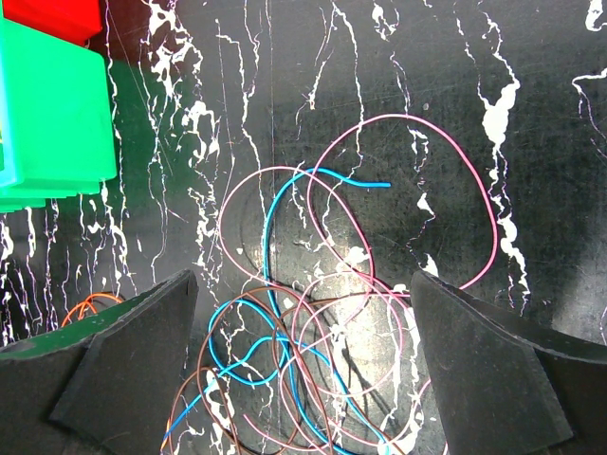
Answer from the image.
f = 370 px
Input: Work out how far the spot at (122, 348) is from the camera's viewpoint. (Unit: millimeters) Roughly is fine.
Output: 89 mm
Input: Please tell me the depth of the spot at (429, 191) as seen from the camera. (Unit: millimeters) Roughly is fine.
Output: 189 mm
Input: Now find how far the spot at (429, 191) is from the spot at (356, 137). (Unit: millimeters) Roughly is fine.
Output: 50 mm
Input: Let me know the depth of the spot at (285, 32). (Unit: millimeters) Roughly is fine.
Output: 224 mm
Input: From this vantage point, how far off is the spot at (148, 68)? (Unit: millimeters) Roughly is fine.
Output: 282 mm
